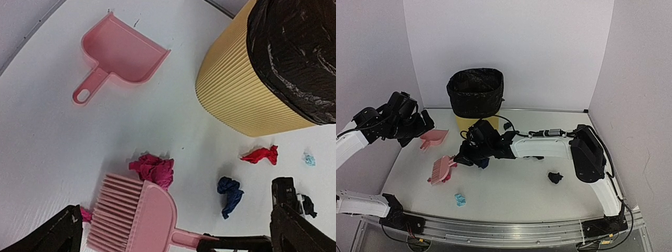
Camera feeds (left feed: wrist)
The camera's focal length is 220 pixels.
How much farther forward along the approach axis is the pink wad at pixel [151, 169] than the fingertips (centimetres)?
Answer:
19.3
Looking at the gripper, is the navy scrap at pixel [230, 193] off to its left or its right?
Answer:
right
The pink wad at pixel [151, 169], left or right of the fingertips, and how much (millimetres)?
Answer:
left: 38
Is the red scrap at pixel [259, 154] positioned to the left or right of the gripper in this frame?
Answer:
right
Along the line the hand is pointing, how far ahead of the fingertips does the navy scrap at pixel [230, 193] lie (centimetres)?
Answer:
20.9
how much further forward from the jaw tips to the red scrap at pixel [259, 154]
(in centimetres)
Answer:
28.5
